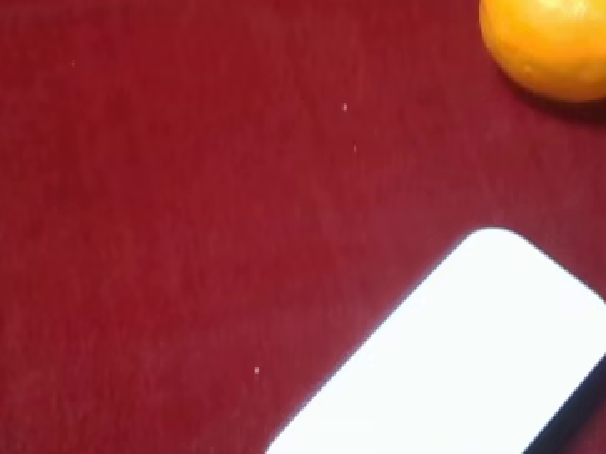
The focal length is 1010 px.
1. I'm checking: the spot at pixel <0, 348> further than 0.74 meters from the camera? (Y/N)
N
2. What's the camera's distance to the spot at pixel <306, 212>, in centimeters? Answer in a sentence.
From where the picture was taken, the spot at pixel <306, 212> is about 39.8 centimeters away.
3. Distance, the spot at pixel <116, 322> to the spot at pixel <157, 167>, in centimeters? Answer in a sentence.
The straight-line distance between the spot at pixel <116, 322> and the spot at pixel <157, 167> is 6.7 centimeters.
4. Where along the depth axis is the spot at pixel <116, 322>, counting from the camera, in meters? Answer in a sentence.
Looking through the camera, the spot at pixel <116, 322> is about 0.379 meters away.
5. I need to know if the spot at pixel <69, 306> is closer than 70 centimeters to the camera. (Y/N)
Y
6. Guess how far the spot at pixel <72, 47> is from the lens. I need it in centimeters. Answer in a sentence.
Looking through the camera, the spot at pixel <72, 47> is about 43.1 centimeters away.
